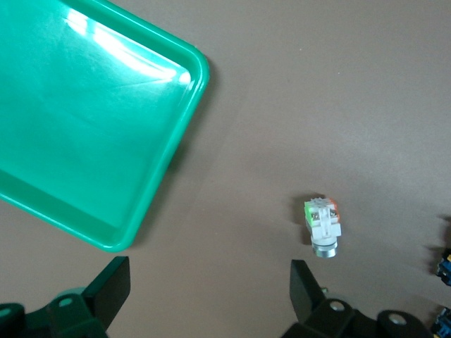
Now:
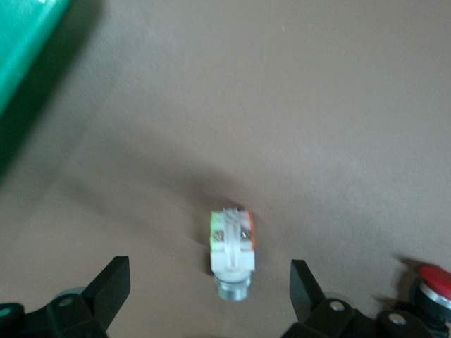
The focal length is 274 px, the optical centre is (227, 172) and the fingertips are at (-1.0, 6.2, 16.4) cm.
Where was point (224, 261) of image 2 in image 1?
[321, 232]
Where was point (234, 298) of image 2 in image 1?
[327, 256]
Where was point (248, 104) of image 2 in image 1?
[320, 127]
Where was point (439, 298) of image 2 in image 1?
out of view
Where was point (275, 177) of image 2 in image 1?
[344, 172]
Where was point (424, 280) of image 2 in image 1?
out of view
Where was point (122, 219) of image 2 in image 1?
[244, 214]
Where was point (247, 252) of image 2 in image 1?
[335, 224]
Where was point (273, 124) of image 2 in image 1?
[338, 137]
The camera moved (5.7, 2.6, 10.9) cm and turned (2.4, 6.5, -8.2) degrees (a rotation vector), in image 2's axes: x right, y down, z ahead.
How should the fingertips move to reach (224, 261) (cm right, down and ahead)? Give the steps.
Same point in image 1: (321, 232)
Lens distortion: small
With the camera's turn undone = (321, 232) rotated by (-2.4, -6.5, 8.2) degrees = (278, 253)
Shift in x = 278 - 224 = 54 px
Pixels from centre = 278 - 227 = 51 px
Depth = (focal length * move right - pixels from centre * move ahead) / shift = (274 * 5.7 - 51 * 10.9) / 54 = (1561.8 - 555.9) / 54 = 1005.9 / 54 = 18.6 cm
Right of the camera = (x - centre x) * depth / focal length = (224 - 227) * 18.6 / 274 = -0.2 cm
Down from the camera = (y - centre y) * depth / focal length = (261 - 172) * 18.6 / 274 = 6.0 cm
From the fingertips = (right, down, depth) - fingertips = (-0.2, 6.0, 18.6) - (-1.0, 6.2, 16.4) = (0.8, -0.2, 2.2) cm
Between the fingers? no
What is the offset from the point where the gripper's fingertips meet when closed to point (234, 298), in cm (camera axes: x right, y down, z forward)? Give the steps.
Same point in image 1: (327, 256)
Lens distortion: small
With the camera's turn undone = (327, 256) rotated by (-2.4, -6.5, 8.2) degrees = (281, 277)
Shift in x = 281 - 234 = 47 px
Pixels from centre = 281 - 227 = 54 px
Depth = (focal length * move right - pixels from centre * move ahead) / shift = (274 * 5.7 - 54 * 10.9) / 47 = (1561.8 - 588.6) / 47 = 973.2 / 47 = 20.7 cm
Right of the camera ≈ 0.5 cm
Down from the camera ≈ 9.7 cm
From the fingertips = (right, down, depth) - fingertips = (0.5, 9.7, 20.7) - (-1.0, 6.2, 16.4) = (1.5, 3.5, 4.3) cm
Between the fingers? no
